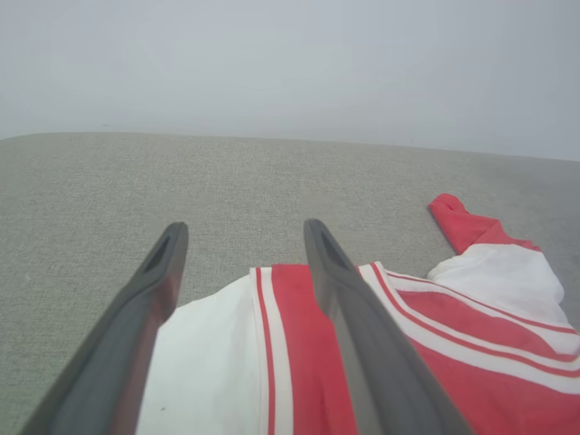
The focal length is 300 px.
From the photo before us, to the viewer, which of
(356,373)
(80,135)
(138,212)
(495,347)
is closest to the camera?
(356,373)

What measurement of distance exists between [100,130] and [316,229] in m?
0.613

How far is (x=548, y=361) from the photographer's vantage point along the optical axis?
0.180 metres

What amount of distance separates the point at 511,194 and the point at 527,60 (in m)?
0.364

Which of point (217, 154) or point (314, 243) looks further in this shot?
point (217, 154)

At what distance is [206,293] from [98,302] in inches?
3.06

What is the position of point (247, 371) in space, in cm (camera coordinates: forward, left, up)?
(19.0, 2.7, -9.8)

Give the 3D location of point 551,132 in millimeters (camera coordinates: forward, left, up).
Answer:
(692, -582, 190)

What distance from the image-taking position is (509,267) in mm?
234

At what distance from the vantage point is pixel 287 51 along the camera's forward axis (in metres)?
0.500

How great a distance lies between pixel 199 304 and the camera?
0.705 ft

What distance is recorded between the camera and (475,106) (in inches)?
24.42

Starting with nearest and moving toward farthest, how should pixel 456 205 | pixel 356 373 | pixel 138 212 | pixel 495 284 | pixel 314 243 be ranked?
pixel 356 373 → pixel 314 243 → pixel 495 284 → pixel 138 212 → pixel 456 205

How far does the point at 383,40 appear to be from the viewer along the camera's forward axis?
0.511 metres

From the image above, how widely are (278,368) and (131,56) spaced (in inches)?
20.89

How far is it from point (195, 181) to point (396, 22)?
0.435 m

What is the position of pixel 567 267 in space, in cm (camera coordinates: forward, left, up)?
(30.4, -26.7, -4.8)

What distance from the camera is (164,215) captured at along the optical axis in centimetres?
27.4

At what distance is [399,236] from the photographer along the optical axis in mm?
298

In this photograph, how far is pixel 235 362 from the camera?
192 millimetres

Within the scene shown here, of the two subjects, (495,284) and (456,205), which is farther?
(456,205)

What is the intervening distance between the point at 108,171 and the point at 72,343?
0.668ft

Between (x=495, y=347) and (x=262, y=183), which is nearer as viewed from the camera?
(x=495, y=347)
